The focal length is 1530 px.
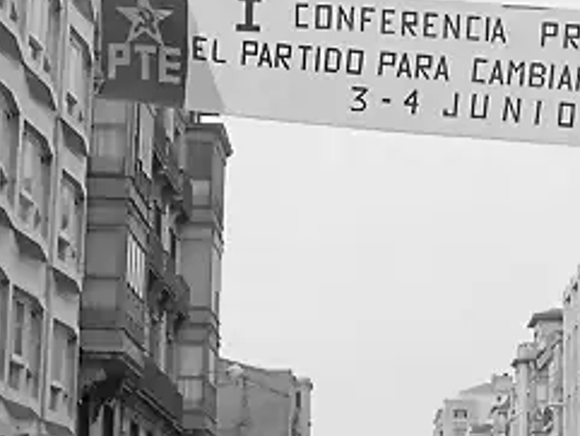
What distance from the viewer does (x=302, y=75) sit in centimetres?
1169

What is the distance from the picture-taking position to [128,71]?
11953mm

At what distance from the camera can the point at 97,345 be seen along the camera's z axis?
120 ft

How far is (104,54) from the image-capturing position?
12.0m

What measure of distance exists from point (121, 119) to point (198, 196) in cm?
1452

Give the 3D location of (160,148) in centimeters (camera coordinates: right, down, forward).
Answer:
(-363, -194, 4391)

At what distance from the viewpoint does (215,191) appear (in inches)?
2118

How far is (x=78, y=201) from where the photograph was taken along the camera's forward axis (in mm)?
35292

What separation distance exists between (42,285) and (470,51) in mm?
21319

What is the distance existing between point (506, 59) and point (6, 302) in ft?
62.6

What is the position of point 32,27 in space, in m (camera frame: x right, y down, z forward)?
(-4.97, -3.67, 30.74)

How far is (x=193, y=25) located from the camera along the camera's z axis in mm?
11899

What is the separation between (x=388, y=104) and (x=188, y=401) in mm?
40949

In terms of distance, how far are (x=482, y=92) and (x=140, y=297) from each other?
98.2ft

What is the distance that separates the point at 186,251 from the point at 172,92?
40.5 metres

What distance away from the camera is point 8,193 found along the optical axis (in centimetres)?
2895

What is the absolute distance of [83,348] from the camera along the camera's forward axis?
1433 inches

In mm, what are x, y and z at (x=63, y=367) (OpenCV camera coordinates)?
(-4963, 3301, 34217)
